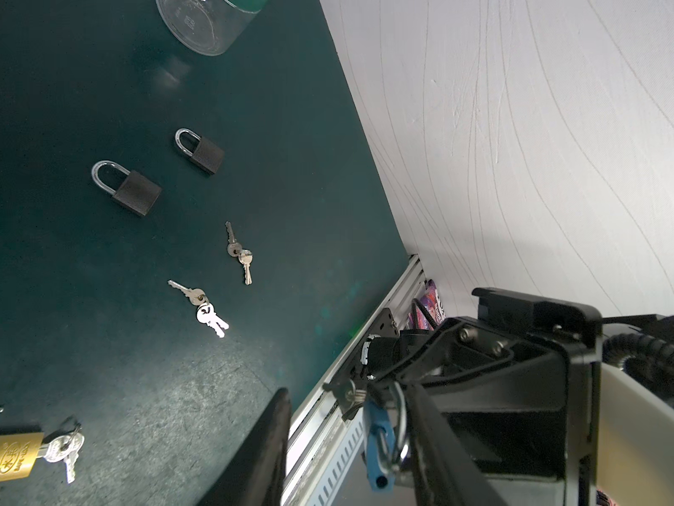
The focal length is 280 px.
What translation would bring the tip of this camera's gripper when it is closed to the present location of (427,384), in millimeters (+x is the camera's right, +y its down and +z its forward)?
(36, 5, 25)

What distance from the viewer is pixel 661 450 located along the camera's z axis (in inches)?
3.87

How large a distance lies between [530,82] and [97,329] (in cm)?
67.2

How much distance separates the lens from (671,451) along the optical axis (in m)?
0.095

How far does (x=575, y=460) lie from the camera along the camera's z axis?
0.120 m

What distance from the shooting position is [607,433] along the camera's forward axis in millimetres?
120

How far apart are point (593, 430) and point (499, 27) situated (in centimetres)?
58.0

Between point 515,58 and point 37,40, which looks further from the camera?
point 515,58

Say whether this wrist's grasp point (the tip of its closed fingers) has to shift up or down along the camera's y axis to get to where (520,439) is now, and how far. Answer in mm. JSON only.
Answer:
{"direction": "down", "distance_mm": 35}

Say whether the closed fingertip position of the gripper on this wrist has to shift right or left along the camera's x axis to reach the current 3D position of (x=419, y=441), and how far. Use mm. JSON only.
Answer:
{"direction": "right", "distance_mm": 21}

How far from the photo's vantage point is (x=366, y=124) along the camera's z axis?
2.185ft

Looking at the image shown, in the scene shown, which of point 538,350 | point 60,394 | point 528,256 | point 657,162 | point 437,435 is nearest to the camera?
point 437,435

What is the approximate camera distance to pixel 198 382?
298 mm

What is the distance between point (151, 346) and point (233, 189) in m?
0.181

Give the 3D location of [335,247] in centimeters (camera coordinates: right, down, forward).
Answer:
(-0.2, -1.0, 48.6)

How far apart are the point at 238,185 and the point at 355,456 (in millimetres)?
412

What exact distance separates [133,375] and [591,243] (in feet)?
2.337

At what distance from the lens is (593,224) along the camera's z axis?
19.68 inches

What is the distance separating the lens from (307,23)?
51.4cm

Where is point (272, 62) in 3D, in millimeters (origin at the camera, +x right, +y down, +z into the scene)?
(-99, -276, 435)

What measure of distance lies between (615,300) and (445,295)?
32.4 centimetres

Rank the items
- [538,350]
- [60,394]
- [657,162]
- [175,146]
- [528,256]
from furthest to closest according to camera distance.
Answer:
[528,256] > [657,162] > [175,146] > [60,394] > [538,350]

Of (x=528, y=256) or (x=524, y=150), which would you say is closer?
(x=524, y=150)

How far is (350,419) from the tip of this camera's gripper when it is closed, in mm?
400

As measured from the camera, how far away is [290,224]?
0.417m

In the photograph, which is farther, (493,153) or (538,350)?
(493,153)

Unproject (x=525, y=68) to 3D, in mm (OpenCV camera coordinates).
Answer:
(326, -299, 467)
